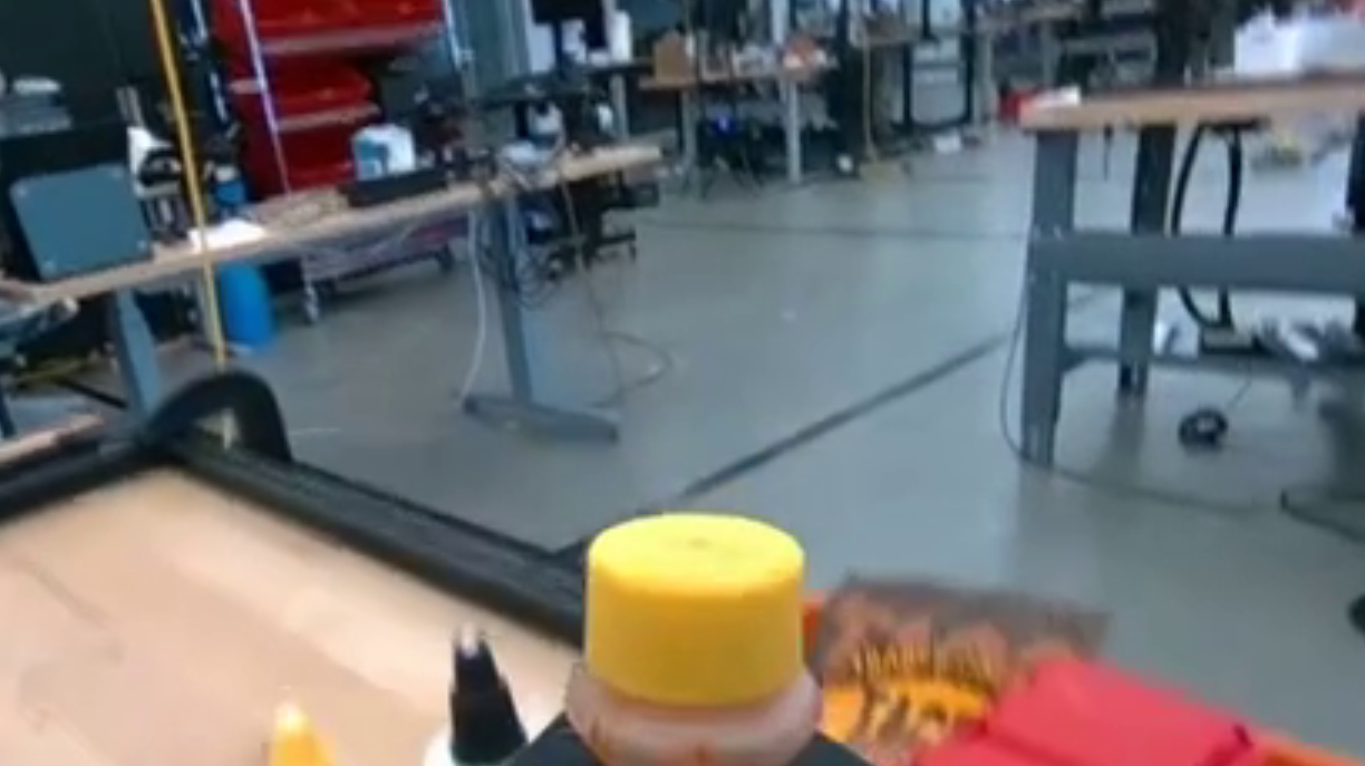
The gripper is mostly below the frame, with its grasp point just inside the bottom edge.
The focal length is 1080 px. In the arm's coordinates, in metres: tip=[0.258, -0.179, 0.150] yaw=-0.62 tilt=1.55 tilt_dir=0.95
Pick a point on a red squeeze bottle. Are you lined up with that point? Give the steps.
Red squeeze bottle: pixel (694, 690)
Spot straight below the gripper: below the image
Offset right in the image ~ 0.002 m
Offset up in the image ~ -0.020 m, after correcting for the viewing angle (in raw pixels, the point is above the landing spot)
Image right, in the arm's axes = (cos(yaw), sin(yaw)) = (cos(-0.62), sin(-0.62)) = (0.814, -0.581)
Image up, in the arm's axes = (-sin(yaw), cos(yaw)) = (0.581, 0.814)
Move = offset right * image right + offset up * image up = 0.002 * (0.814, -0.581) + (-0.020) * (0.581, 0.814) = (-0.010, -0.017) m
Target = tip + move = (0.258, -0.179) + (-0.010, -0.017) = (0.248, -0.196) m
Length of the move = sqrt((-0.010)**2 + (-0.017)**2) = 0.01972 m
Lined up (within 0.02 m)? 0.01972 < 0.02, so yes
